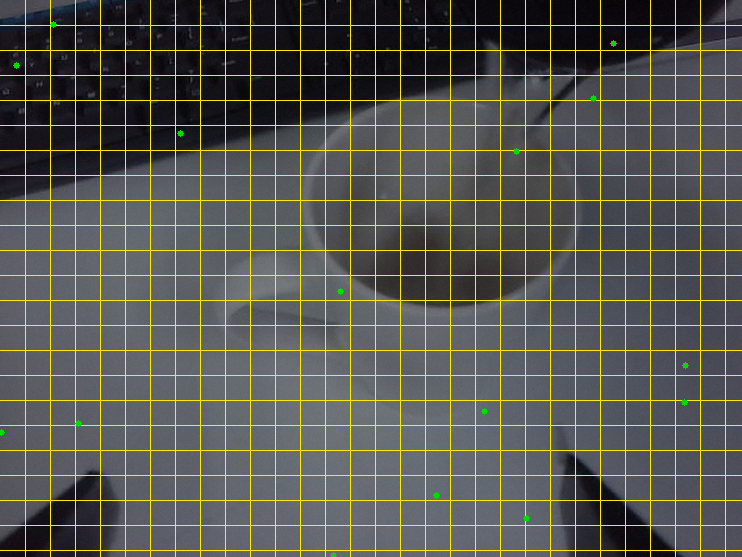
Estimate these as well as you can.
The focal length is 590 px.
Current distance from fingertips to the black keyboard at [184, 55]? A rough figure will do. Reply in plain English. Approximately 33 centimetres.
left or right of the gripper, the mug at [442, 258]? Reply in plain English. Right, that's it.
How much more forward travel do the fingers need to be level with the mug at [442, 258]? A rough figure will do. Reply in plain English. Something like 17 centimetres.
